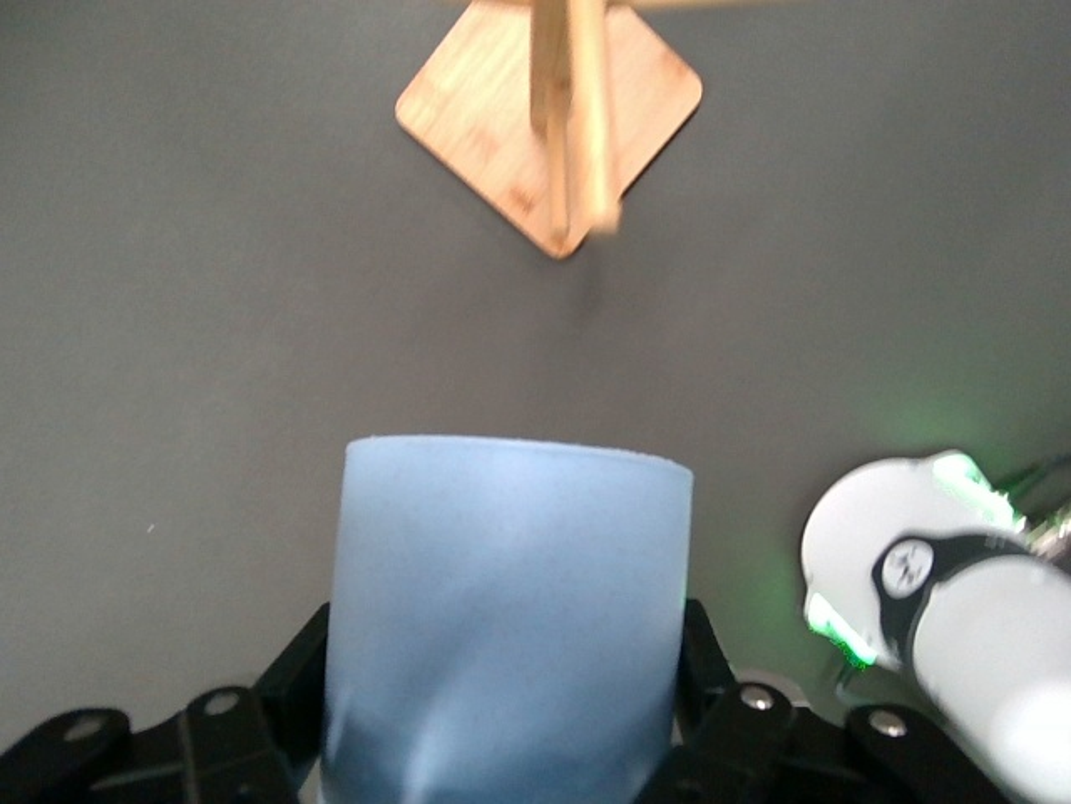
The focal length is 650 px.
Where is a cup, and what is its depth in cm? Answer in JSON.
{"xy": [507, 602], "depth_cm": 10.4}
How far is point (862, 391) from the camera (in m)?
0.523
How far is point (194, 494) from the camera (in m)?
0.526
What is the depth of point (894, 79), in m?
0.466
